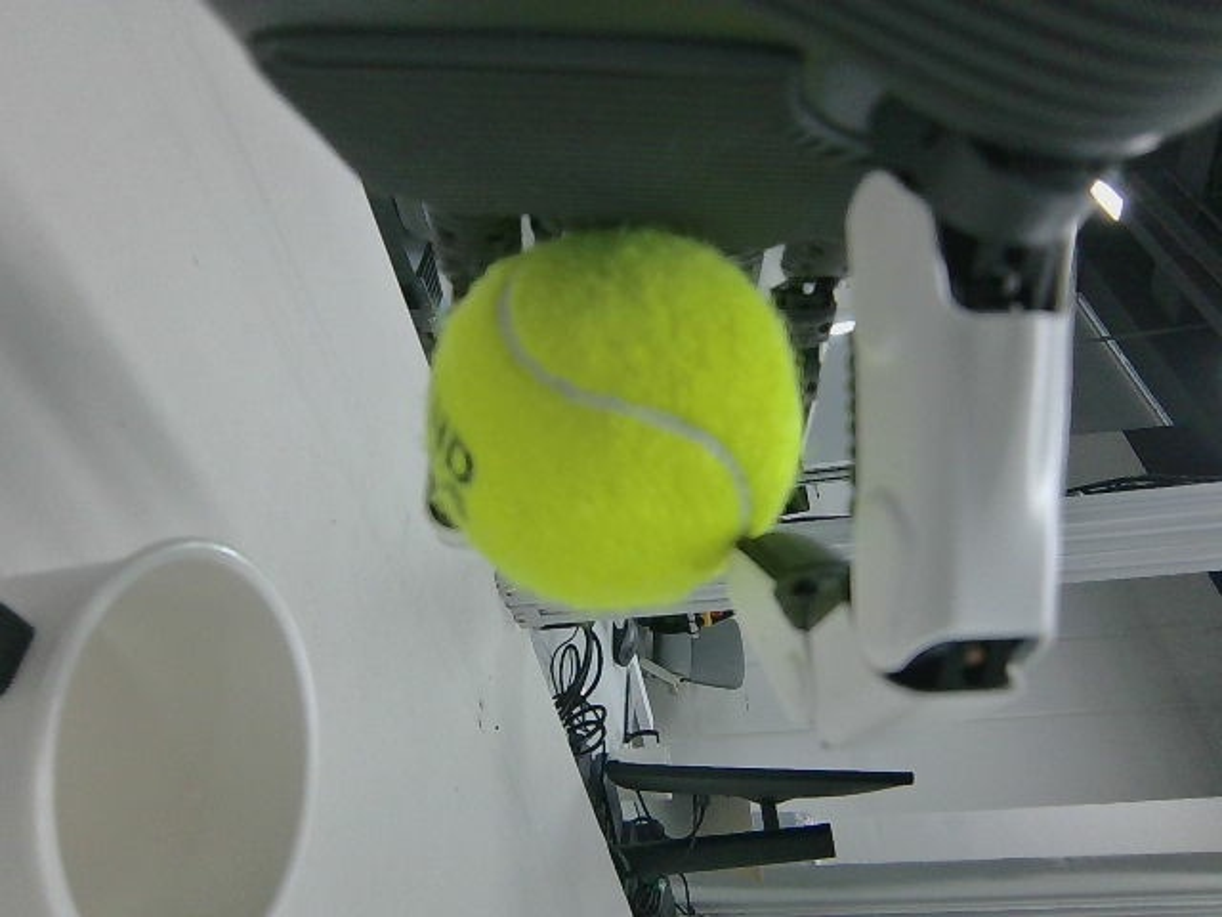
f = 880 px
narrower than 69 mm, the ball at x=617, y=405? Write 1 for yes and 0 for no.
1
